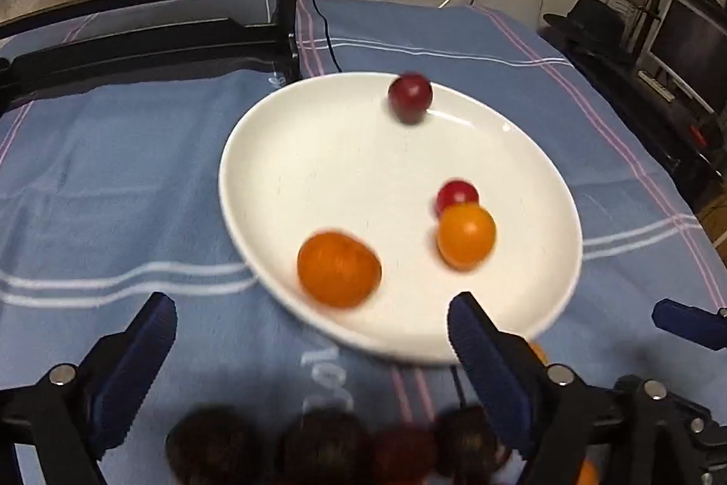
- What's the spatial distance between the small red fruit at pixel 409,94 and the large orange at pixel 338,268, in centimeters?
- 18.4 cm
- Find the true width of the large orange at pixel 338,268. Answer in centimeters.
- 4.2 cm
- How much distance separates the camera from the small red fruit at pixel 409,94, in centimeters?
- 29.9 cm
